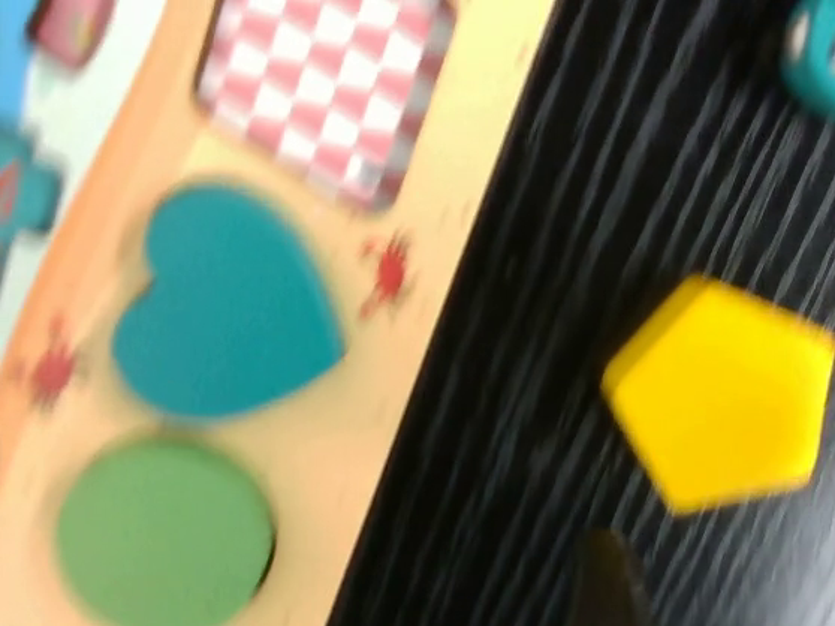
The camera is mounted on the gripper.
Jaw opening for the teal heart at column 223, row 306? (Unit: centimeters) 3.5 centimeters or so.
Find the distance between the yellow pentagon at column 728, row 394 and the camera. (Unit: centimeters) Estimated at 14.2 centimeters.
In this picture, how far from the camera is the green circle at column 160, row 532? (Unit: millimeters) Close to 153 millimeters.
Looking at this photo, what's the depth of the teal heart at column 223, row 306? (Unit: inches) 5.6 inches from the camera.
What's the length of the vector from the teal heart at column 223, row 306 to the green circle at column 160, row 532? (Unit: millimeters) About 41 millimeters.
